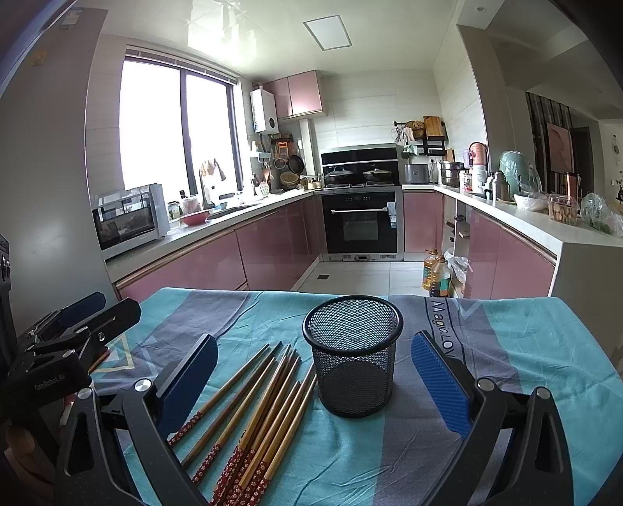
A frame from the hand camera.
(1) I'm wondering whether the oven at (362, 218) is less wide than 0.4 m.
Solution: nope
(2) Straight-line distance, the oven at (362, 218) to the chopstick at (176, 438)? Roughly is fine.
Solution: ~2.4 m
(3) Which is closer: the chopstick at (176, 438), the oven at (362, 218)?
Solution: the chopstick
